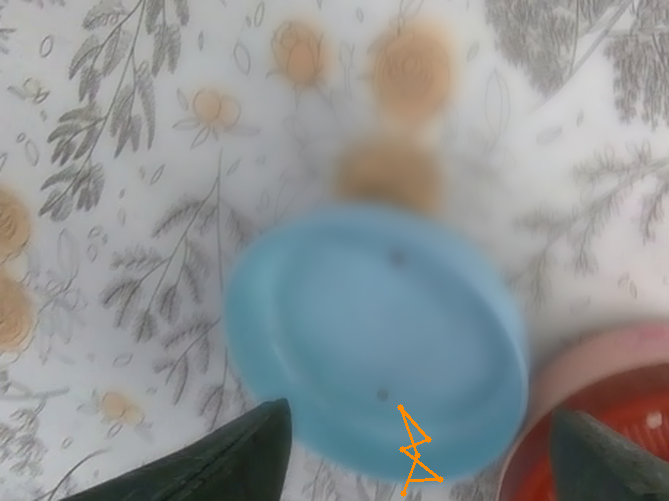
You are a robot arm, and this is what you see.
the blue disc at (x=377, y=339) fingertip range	9.5 cm.
